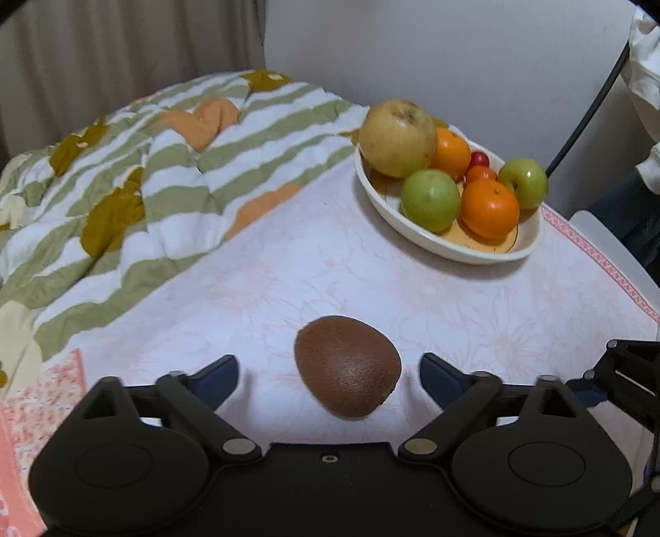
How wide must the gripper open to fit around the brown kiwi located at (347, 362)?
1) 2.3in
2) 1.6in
1) 2.3in
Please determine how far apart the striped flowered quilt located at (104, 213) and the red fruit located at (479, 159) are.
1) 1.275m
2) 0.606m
2) 0.606m
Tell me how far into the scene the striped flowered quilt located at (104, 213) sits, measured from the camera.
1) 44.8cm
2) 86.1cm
1) 44.8cm
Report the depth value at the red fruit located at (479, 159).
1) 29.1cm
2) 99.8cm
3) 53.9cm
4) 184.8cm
1) 29.1cm
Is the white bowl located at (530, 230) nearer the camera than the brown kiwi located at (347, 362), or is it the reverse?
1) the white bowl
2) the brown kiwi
2) the brown kiwi
